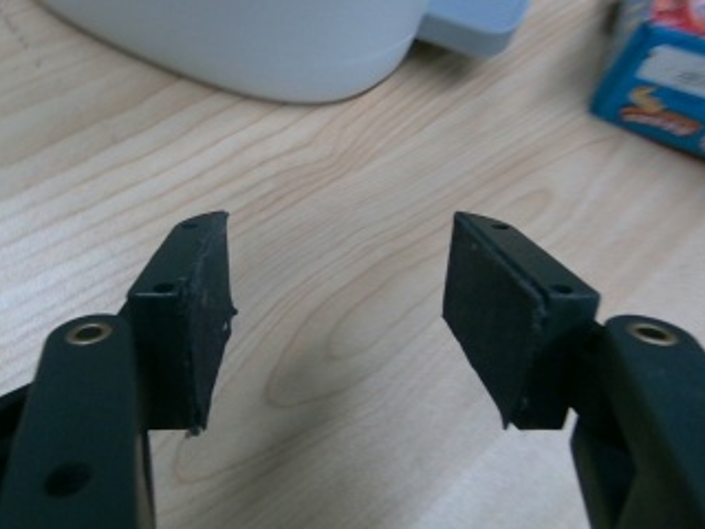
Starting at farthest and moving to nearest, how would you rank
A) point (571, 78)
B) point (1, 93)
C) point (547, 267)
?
1. point (571, 78)
2. point (1, 93)
3. point (547, 267)

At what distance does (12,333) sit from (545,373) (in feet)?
0.432

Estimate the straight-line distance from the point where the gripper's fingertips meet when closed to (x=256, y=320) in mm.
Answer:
44

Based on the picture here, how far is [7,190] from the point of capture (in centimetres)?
14.1

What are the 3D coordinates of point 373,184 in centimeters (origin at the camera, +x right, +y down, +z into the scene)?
(0.7, -2.8, 17.0)

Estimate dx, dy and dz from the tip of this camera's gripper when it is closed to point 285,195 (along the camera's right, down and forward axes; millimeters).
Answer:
(-17, -19, 53)

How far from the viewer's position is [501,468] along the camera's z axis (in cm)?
13.5

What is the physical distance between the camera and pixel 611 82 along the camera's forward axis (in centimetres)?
19.7

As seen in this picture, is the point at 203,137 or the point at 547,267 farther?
the point at 203,137

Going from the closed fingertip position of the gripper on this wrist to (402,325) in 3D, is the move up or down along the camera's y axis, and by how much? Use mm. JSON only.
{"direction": "down", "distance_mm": 23}

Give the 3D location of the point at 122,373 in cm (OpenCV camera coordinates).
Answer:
(-3.1, 1.5, 6.1)

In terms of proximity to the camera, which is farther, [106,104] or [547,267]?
[106,104]

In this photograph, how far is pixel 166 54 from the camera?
16.5cm

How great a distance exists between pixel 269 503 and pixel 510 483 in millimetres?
65

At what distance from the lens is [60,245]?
5.37 inches

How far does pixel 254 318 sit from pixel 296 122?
7.8 centimetres

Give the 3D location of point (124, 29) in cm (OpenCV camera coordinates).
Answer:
(-8.2, -8.4, 16.3)

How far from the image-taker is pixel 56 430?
0.052m

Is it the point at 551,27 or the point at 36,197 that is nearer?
the point at 36,197

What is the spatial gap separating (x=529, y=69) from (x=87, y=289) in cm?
19.6

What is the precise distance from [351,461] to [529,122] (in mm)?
149

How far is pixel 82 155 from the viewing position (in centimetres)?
15.2

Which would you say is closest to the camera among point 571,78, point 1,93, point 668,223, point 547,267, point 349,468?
point 547,267

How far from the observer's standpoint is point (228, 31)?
0.153m

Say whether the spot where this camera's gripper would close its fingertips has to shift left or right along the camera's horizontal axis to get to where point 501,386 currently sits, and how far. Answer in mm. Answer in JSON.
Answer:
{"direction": "right", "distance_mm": 33}

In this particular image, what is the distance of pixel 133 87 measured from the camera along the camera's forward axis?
169 mm

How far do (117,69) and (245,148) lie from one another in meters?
0.060
